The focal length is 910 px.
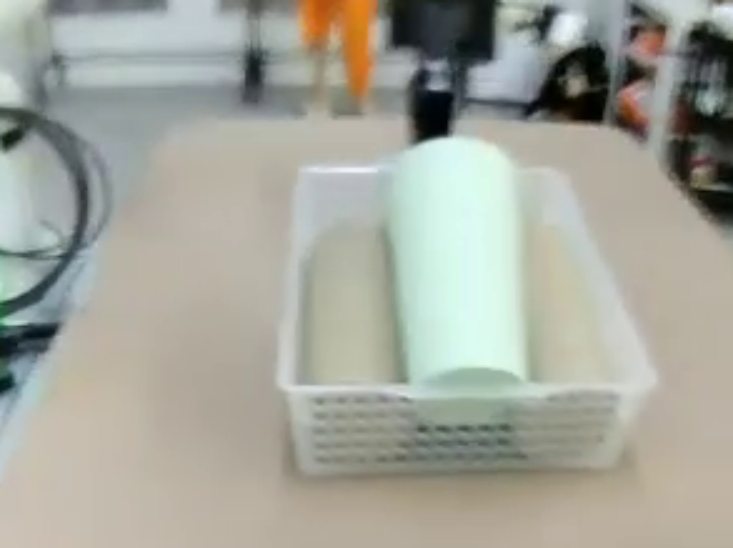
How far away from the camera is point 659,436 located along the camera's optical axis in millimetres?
562

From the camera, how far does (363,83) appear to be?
3722mm

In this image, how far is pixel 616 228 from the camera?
85.6 cm

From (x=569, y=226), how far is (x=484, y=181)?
6.30 inches

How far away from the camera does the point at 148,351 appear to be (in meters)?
0.649

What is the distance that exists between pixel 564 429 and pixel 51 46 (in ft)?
13.629

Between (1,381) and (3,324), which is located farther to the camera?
(3,324)

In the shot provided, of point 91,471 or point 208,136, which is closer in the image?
point 91,471

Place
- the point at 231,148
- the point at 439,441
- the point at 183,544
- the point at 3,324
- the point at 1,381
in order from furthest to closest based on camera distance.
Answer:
the point at 231,148
the point at 3,324
the point at 1,381
the point at 439,441
the point at 183,544

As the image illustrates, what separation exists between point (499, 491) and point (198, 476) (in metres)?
0.179

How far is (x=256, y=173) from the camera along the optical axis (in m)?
0.960

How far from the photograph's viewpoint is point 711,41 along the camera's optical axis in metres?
2.873

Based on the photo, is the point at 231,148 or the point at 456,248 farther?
the point at 231,148

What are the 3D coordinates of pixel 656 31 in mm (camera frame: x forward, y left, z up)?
(3286, -1098, 953)

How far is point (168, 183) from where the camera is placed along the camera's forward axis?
0.933 meters

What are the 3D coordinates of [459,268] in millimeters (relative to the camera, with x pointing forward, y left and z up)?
(508, -52, 3)

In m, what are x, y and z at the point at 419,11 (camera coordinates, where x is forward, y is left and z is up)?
(0.654, -0.036, 0.196)

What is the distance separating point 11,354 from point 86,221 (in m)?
0.173

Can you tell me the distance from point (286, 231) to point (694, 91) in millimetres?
2520

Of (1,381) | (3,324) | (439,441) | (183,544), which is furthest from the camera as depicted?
(3,324)

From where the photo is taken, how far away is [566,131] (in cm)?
112.1

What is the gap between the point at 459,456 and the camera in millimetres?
523

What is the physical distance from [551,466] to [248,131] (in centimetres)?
67.5
